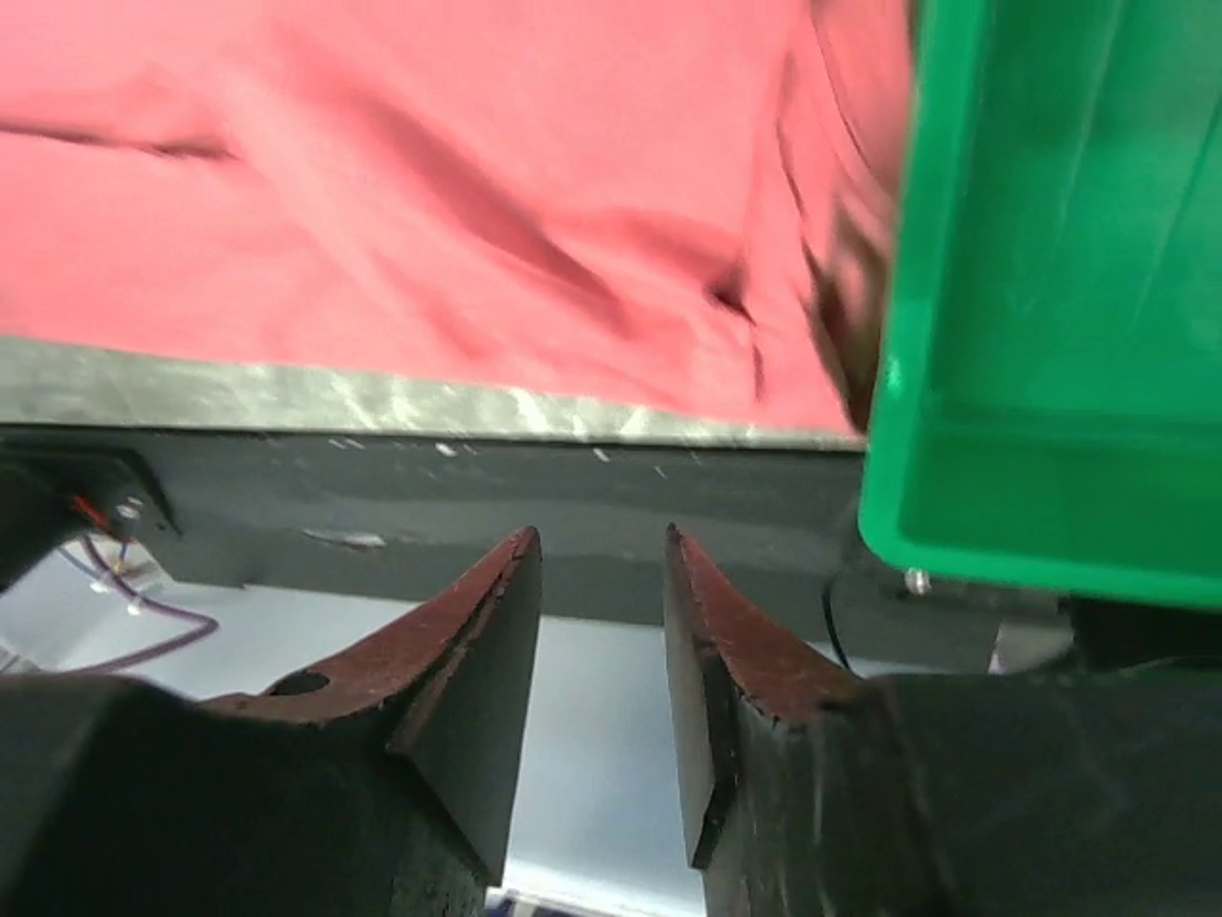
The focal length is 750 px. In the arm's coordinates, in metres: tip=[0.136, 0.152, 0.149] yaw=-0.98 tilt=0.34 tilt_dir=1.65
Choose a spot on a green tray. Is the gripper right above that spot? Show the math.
Green tray: pixel (1045, 430)
Going straight down, the gripper lands at: (730, 264)
Error right in the picture ~ 0.112 m
Error up in the picture ~ -0.052 m
Picture right, in the arm's axes = (cos(yaw), sin(yaw)) = (cos(-0.98), sin(-0.98)) = (0.557, -0.830)
Picture up, in the arm's axes = (-sin(yaw), cos(yaw)) = (0.830, 0.557)
Move = error right * picture right + error up * picture up = 0.112 * (0.557, -0.830) + (-0.052) * (0.830, 0.557) = (0.019, -0.122) m
Target = tip + move = (0.136, 0.152) + (0.019, -0.122) = (0.155, 0.030) m
Length of the move = sqrt(0.019**2 + (-0.122)**2) = 0.123 m
Lined up (within 0.02 m)? 0.123 >= 0.02, so no
